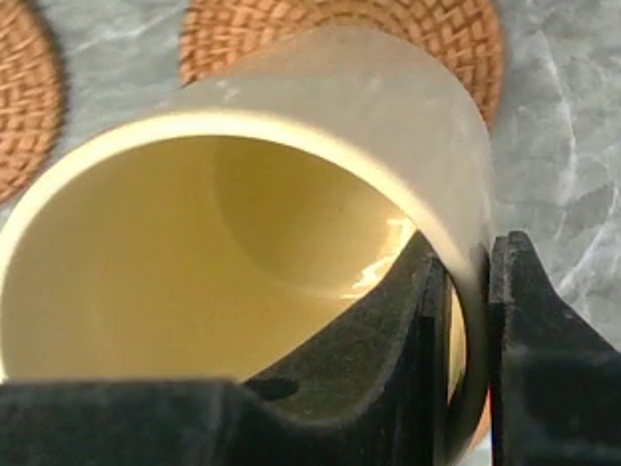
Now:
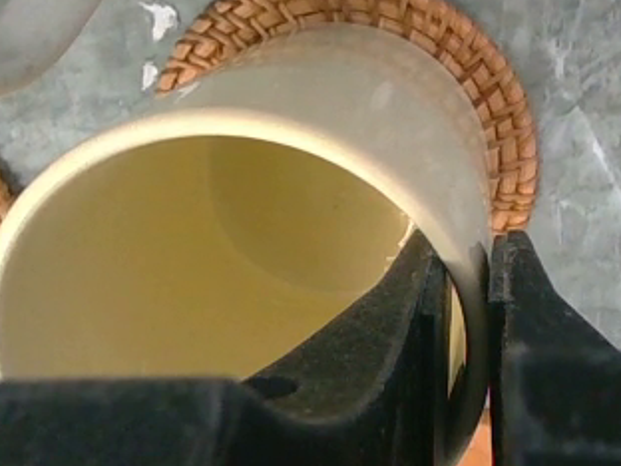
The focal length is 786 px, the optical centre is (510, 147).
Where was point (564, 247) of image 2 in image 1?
[516, 147]
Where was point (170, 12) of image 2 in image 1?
out of view
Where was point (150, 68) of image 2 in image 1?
out of view
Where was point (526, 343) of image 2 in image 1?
on the gripper
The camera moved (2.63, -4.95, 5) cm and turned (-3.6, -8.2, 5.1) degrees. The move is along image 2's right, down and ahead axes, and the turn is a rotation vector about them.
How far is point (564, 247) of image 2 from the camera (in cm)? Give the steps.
Match in image 1: (516, 147)
Lens distortion: small
Corrected for the turn = (516, 147) rotated by (3.6, 8.2, -5.1) degrees = (627, 92)
Shift in y = 92 - 247 = -155 px
Pixels from centre = 92 - 147 = -55 px
Depth = (focal length · move down - pixels from centre · move ahead) / shift = (786 · (-4.95) - (-55) · 5) / (-155) = (-3890.7 - (-275)) / (-155) = -3615.7 / (-155) = 23.3 cm
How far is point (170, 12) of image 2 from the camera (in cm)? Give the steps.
Match in image 1: out of view, so can't triangulate
Estimated depth ≈ 20.7 cm
